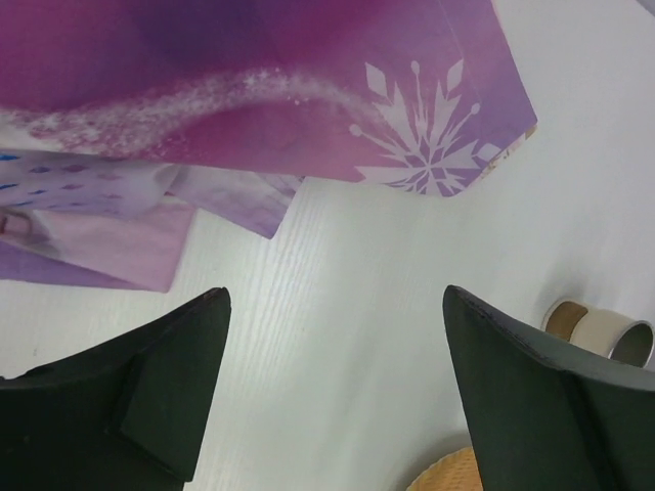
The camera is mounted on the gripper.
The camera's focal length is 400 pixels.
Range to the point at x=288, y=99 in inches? The camera is 10.0 inches from the point at x=288, y=99.
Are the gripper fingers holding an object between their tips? No, the space between the finger tips is empty.
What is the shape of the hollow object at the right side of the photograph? Roughly cylindrical
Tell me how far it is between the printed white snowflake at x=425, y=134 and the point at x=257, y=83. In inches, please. 6.0 inches or so.
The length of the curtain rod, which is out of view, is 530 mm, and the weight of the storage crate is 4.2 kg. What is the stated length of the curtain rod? 530 mm
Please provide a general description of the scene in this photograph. The photograph looks down on a white surface between two dark gripper fingers. Purple and pink printed material, some of it folded, lies across the upper and left parts of the view. A small hollow object is at the right, and part of a tan object with a curved edge is visible at the bottom.
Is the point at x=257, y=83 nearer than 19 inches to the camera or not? Yes.
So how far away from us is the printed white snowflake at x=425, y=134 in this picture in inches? That's 13.1 inches.
